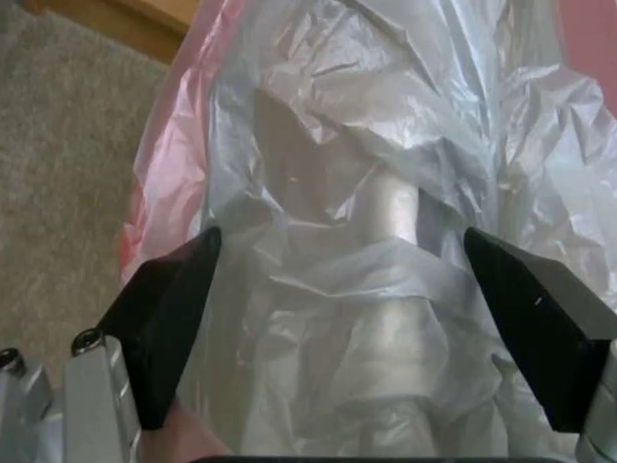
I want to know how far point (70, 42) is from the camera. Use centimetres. 39.2 cm
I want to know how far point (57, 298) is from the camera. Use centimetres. 31.2 cm
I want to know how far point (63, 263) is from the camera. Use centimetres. 32.3 cm
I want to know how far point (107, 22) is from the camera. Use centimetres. 39.6 cm
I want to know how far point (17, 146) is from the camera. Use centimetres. 33.8 cm
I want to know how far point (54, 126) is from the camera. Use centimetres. 35.8 cm
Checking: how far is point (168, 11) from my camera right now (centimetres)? 37.8 cm
